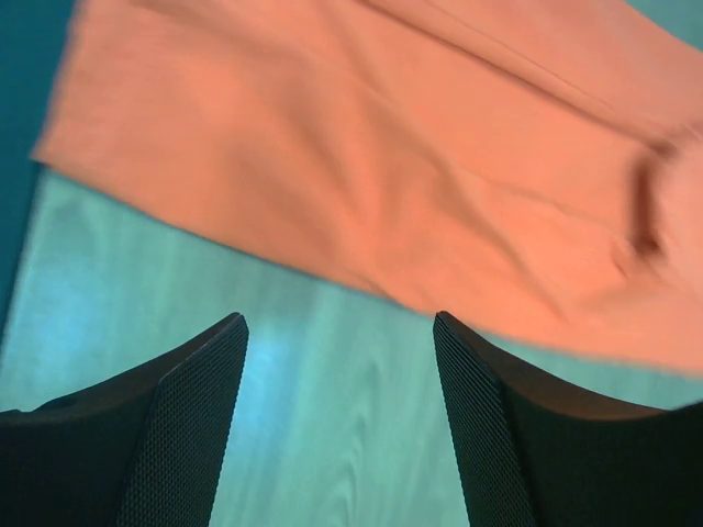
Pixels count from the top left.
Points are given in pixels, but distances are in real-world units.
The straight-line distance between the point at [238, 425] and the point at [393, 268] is 125 mm.
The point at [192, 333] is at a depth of 225 mm.
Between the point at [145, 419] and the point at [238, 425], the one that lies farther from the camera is the point at [238, 425].
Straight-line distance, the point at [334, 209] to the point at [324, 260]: 29 mm.
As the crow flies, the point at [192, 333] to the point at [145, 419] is 151 mm.
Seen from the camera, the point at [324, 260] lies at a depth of 246 mm.
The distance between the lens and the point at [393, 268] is 261 mm.
